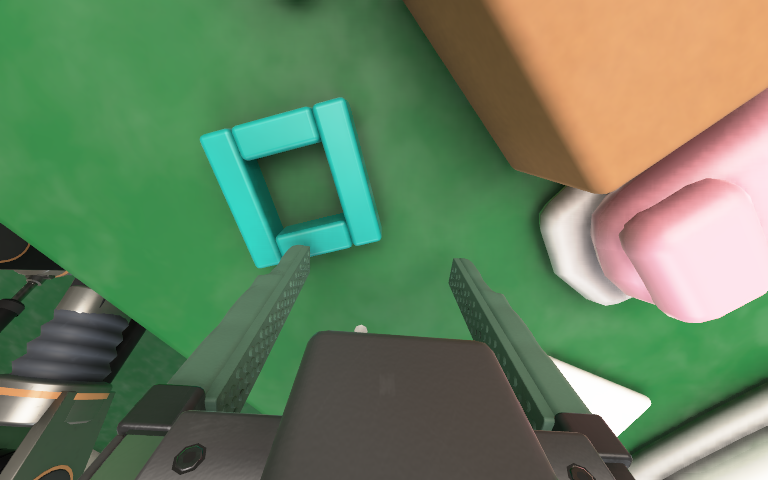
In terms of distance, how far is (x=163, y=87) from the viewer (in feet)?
0.529

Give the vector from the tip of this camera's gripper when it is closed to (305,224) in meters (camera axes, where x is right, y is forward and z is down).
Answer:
(-0.047, 0.012, -0.024)

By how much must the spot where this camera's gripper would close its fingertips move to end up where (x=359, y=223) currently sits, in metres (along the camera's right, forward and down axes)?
(-0.012, -0.001, -0.024)

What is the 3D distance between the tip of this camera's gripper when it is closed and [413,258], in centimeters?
3.9

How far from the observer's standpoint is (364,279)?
20.5 centimetres

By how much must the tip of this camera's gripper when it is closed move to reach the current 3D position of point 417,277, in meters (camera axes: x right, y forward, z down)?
(0.025, 0.037, 0.012)

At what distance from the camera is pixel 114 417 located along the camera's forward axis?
1.242 meters

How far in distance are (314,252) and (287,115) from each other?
0.248ft

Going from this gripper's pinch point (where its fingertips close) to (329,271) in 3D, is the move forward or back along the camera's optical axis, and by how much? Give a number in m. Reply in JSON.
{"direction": "forward", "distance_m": 0.035}

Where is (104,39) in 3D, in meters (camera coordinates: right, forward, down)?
(-0.147, 0.153, -0.106)

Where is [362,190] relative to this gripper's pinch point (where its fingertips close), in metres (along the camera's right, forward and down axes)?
(-0.010, -0.007, -0.042)

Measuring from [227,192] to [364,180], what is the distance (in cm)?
7.6

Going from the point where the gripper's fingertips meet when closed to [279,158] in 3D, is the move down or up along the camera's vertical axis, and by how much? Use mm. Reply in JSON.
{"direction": "up", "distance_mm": 64}

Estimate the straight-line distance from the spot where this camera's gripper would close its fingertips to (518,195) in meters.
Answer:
0.099

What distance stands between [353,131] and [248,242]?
88 mm

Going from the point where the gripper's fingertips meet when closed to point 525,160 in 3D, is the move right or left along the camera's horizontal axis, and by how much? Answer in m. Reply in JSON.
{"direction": "right", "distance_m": 0.073}

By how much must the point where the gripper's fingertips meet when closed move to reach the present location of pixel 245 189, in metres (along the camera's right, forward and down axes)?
(-0.074, -0.008, -0.042)

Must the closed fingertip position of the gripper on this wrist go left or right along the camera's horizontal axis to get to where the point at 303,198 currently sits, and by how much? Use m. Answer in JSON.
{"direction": "left", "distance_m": 0.049}

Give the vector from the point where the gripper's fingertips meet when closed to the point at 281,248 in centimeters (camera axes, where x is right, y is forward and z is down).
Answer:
(-5.9, 0.5, -0.9)

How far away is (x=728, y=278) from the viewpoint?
13.0 centimetres
